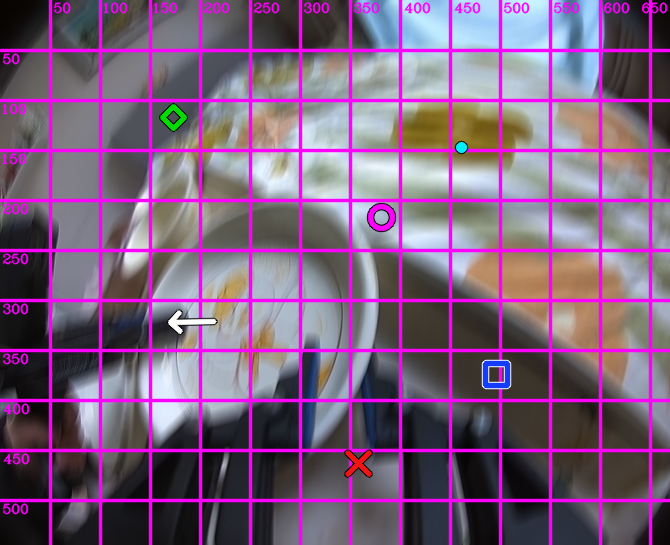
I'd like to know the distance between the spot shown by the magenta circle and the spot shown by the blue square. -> 0.301 meters
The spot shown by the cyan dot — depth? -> 0.375 meters
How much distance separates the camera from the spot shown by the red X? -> 0.106 meters
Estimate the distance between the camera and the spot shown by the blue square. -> 0.096 meters
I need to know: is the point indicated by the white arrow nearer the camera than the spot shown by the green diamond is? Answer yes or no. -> yes
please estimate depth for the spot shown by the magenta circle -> 0.362 meters
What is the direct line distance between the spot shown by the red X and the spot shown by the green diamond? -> 1.271 meters
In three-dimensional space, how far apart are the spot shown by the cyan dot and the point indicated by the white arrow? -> 0.492 meters
